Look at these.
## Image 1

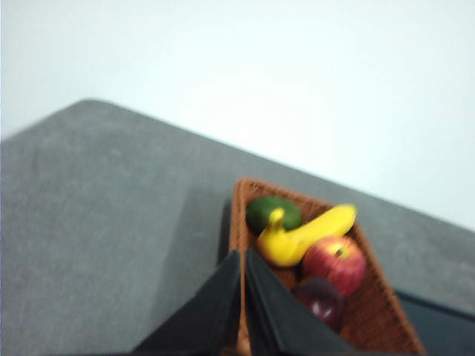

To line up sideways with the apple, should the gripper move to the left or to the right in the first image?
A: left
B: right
B
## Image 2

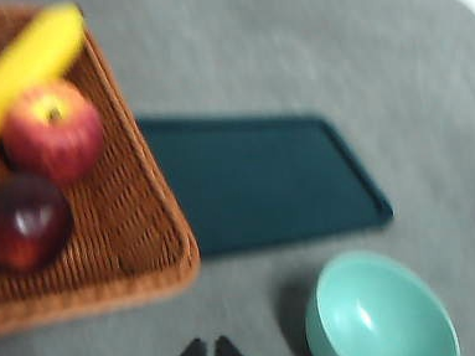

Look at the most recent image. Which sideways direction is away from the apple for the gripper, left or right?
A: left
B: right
B
